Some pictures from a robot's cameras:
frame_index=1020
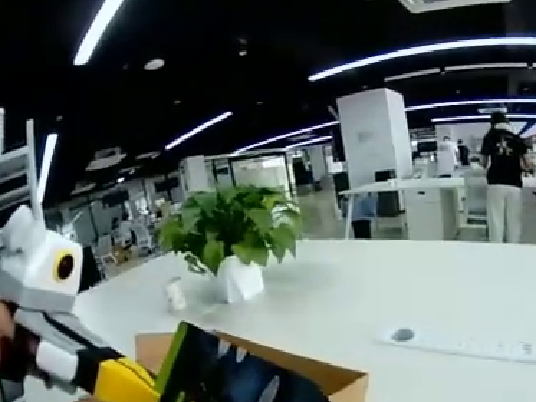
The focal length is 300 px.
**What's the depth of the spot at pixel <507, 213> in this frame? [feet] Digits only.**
6.6

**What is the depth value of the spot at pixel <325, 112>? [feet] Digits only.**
19.5

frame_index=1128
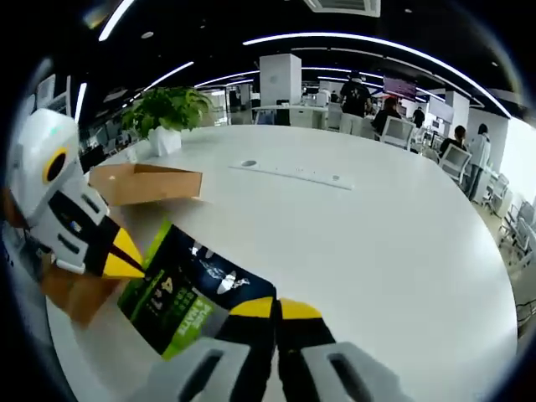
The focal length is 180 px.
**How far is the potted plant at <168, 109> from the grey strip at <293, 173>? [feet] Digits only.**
1.8

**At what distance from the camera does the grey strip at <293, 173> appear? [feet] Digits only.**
1.2

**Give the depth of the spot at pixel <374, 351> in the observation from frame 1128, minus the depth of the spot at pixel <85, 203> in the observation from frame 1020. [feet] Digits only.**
-19.3

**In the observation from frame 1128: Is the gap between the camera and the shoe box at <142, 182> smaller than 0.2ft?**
No

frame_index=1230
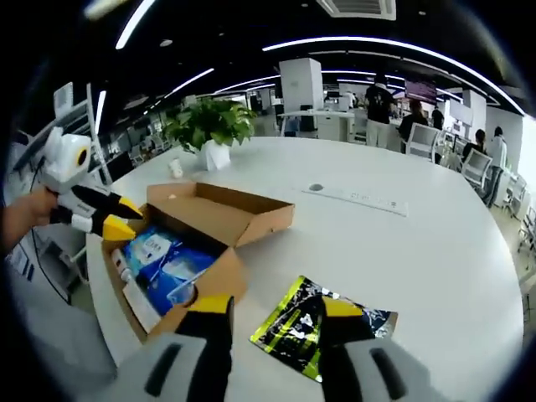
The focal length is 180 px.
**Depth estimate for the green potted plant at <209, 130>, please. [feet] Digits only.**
1.9

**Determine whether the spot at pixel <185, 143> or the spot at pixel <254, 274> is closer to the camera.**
spot at pixel <254, 274>

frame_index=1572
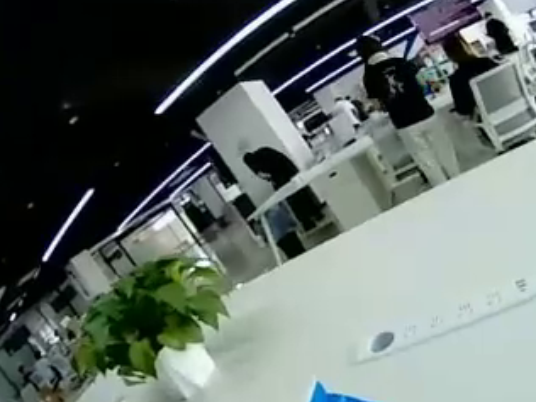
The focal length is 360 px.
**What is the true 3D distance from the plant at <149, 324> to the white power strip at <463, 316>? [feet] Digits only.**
1.8

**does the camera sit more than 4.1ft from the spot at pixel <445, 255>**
No

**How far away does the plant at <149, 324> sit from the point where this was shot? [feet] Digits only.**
2.1

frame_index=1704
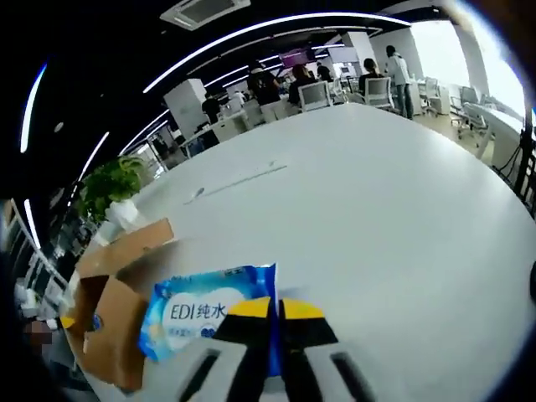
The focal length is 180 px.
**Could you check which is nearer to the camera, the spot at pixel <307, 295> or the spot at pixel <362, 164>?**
spot at pixel <307, 295>

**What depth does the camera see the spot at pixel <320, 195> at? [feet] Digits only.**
0.9

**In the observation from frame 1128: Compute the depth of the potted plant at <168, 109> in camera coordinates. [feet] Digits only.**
1.6

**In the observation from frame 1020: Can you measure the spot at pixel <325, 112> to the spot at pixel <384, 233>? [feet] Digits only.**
9.7

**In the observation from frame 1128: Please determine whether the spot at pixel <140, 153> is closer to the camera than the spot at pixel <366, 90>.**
Yes

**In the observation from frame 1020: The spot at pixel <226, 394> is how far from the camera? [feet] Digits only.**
0.5

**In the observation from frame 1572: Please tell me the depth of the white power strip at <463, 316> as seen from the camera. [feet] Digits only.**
1.3

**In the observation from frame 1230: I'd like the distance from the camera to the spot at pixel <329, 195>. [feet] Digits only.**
1.4

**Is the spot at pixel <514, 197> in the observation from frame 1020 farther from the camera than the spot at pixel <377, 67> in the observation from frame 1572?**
No

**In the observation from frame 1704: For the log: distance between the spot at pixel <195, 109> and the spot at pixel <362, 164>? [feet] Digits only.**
18.5

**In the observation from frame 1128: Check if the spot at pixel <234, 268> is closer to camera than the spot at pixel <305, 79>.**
Yes

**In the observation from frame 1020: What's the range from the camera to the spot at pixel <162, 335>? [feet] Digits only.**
1.4

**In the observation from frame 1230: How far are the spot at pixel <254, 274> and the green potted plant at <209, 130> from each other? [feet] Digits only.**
1.8

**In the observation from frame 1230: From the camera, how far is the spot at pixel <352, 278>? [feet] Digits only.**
0.8

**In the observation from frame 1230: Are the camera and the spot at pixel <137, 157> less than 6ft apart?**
No

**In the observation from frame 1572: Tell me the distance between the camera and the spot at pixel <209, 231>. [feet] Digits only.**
20.0

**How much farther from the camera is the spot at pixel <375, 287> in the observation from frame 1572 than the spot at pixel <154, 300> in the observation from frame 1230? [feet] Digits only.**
1.5

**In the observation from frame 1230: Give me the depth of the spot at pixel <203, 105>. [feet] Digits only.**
1.7

